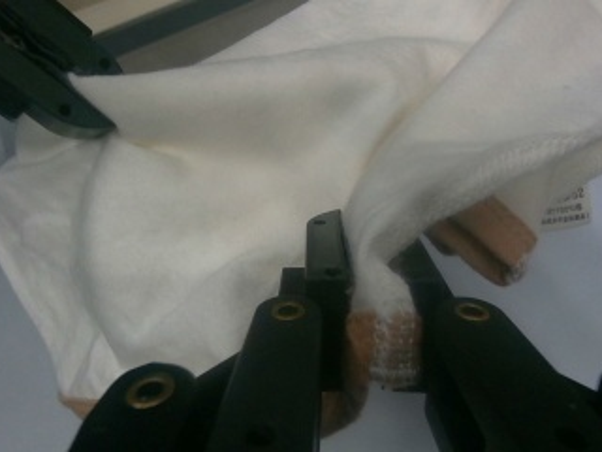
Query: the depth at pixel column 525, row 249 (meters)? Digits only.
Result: 0.081
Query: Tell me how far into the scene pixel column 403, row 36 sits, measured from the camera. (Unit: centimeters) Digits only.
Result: 11.1
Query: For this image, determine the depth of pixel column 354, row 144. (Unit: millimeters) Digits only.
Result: 95
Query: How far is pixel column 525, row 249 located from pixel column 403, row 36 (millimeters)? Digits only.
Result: 67
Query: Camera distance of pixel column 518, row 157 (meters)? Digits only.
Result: 0.084
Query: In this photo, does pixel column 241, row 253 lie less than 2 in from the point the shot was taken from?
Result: No.
